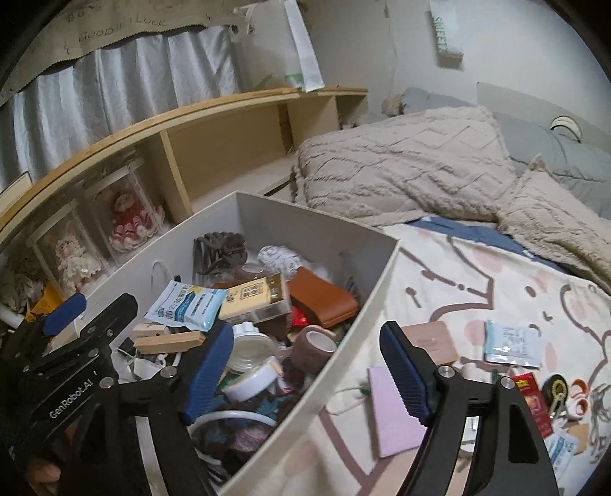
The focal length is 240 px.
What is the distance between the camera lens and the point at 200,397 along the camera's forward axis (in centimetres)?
7.0

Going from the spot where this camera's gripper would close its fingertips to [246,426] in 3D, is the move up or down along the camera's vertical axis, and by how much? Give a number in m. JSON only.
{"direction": "down", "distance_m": 0.090}

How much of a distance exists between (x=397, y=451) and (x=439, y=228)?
0.420 metres

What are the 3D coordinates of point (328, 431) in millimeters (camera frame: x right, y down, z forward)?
(21, 168, 191)

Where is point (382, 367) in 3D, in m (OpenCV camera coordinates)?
(0.077, 0.107, 0.216)

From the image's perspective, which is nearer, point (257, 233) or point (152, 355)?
point (152, 355)

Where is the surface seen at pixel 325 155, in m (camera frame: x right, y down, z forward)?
(0.044, -0.256, 0.518)

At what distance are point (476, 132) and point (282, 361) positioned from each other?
0.730 meters

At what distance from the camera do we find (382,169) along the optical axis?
18.29 inches

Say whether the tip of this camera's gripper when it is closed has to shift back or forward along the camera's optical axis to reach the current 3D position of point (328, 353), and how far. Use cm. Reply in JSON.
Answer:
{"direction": "forward", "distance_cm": 5.9}

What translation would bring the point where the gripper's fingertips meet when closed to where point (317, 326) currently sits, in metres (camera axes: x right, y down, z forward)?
(0.009, 0.026, 0.096)

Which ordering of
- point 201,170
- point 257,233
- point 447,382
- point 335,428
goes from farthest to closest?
point 201,170 > point 257,233 > point 335,428 > point 447,382

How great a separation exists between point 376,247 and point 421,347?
0.132 meters

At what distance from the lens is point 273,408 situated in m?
0.157

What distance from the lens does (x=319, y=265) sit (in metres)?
0.323

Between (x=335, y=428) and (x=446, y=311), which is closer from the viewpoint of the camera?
(x=335, y=428)

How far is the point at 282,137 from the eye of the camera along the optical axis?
0.959 m

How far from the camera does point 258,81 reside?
2.107 ft

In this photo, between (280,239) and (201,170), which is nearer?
(280,239)

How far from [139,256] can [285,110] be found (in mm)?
954

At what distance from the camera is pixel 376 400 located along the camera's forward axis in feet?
0.628

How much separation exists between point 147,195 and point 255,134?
573 millimetres

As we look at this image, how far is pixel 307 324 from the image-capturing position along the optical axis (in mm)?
247

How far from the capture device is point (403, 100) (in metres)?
0.636

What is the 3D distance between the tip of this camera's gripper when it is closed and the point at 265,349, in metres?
0.099

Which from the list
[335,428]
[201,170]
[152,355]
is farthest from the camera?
[201,170]

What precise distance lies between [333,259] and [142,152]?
19.61 inches
